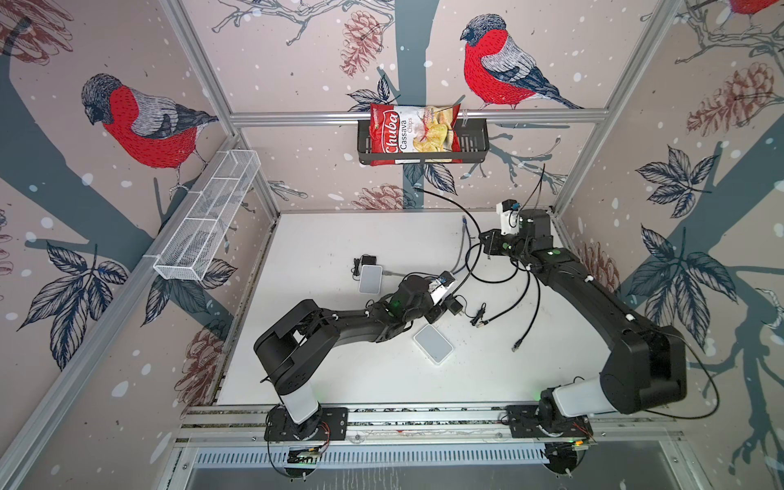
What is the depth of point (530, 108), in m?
0.97
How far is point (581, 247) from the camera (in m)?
1.13
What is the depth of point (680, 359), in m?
0.43
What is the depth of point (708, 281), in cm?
65.6
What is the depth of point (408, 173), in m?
1.17
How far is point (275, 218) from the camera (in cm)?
128.3
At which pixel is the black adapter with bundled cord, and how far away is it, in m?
(365, 259), 1.051 m
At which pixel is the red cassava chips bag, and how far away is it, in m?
(394, 128), 0.907 m
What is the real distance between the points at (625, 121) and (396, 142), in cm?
73.3
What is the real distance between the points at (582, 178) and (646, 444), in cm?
84.5
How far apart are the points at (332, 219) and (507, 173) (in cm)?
72.9
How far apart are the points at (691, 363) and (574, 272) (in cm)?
44.2
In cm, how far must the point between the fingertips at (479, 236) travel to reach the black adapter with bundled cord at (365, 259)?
40.9
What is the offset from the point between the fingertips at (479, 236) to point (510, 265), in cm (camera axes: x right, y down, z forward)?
5.4, 7.6, -9.8
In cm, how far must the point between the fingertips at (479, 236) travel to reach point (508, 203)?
14.0
